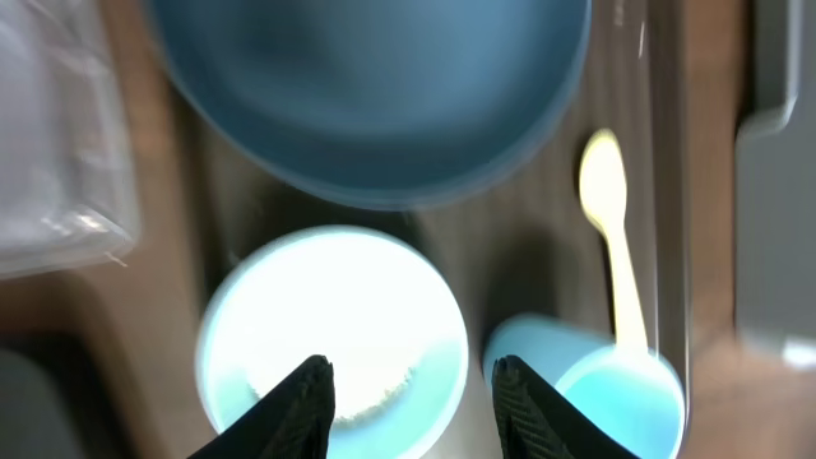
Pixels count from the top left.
Query: Keeping the gripper still, would the dark blue bowl near (389, 100) need to go left to be in line with it? Reply YES or NO.
Result: NO
Query: Tell me the move, in the camera's own directions (left/right, up/down, forward/back), that brings the small light-blue cup near (619, 383) to where the dark blue bowl near (389, 100) is. (Unit: inches)
Result: 5 to the left, 6 up and 0 back
